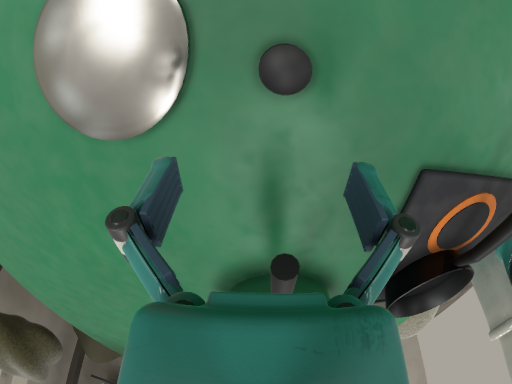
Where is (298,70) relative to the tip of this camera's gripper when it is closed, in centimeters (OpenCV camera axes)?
(2.2, -6.8, 0.6)

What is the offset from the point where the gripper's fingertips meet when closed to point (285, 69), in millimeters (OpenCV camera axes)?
(14, -68, 6)

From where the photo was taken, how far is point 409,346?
2615 millimetres

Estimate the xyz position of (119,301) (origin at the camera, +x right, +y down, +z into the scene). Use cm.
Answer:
(-30.0, 24.1, 44.4)

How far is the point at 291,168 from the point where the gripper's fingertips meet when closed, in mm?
78

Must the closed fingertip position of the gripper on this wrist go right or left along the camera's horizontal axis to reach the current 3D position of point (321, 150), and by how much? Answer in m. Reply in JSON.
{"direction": "right", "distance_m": 0.050}

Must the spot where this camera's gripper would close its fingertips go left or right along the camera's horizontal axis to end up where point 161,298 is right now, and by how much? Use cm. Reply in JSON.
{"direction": "left", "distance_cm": 3.7}

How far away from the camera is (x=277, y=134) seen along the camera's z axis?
18.8 centimetres

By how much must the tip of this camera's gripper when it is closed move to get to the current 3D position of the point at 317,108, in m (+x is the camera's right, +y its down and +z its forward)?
(0.041, -0.053, 0.036)

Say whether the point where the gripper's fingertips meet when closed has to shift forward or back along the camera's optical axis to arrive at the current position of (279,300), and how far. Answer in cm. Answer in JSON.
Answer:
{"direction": "back", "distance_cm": 7.6}

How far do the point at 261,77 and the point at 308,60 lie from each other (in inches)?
1.31

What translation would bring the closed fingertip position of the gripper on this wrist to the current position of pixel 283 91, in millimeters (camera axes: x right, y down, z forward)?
(14, -58, 19)

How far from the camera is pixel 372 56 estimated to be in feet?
0.466

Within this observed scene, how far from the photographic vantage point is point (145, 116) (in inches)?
6.62

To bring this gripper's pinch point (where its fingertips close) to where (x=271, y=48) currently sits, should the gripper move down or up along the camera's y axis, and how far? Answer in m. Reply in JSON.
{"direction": "up", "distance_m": 0.082}

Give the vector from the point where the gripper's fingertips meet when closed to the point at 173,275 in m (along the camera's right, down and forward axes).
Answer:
(-0.033, 0.038, -0.059)

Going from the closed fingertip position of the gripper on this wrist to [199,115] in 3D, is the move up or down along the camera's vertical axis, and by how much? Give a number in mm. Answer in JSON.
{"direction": "up", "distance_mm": 49}

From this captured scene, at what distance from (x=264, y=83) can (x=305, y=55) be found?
1.32 inches

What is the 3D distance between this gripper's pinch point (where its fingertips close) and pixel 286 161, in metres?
0.074

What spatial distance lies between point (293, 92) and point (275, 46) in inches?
1.34
